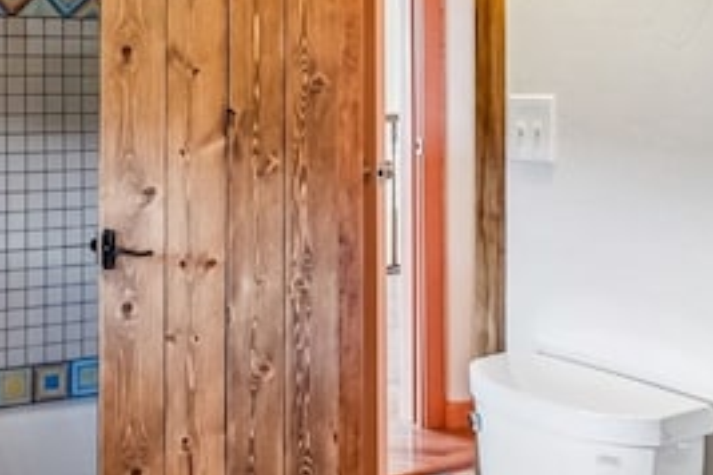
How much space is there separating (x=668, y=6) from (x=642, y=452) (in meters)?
0.72

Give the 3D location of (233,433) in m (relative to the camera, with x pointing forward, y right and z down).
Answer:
(2.49, -0.28, 0.44)

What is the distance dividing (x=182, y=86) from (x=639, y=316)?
1083mm

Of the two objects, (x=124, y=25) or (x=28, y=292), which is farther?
(x=28, y=292)

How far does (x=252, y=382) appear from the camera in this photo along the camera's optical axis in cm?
251

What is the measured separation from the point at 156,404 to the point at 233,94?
2.29 ft

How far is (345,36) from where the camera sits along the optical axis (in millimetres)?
2567

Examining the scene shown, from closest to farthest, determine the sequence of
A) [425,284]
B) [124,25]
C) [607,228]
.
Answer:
[607,228] → [124,25] → [425,284]

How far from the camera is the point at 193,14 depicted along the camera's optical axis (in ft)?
7.75

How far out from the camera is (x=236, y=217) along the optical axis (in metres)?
2.46

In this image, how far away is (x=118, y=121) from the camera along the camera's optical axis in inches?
90.7

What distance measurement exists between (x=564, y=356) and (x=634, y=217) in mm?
307

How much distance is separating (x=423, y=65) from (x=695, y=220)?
2156 mm

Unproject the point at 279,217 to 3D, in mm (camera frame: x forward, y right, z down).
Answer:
(2513, -178, -47)

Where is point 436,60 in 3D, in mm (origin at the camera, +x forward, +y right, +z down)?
(3844, 280, -624)

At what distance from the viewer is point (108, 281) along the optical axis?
2324mm

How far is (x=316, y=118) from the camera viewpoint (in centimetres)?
254

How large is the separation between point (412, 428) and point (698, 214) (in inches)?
88.4

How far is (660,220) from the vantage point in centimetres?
185

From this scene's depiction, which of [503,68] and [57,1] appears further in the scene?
[57,1]

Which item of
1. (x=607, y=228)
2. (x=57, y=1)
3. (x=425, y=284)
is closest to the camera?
(x=607, y=228)

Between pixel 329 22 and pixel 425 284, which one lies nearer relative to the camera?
pixel 329 22

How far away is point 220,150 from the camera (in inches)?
95.4
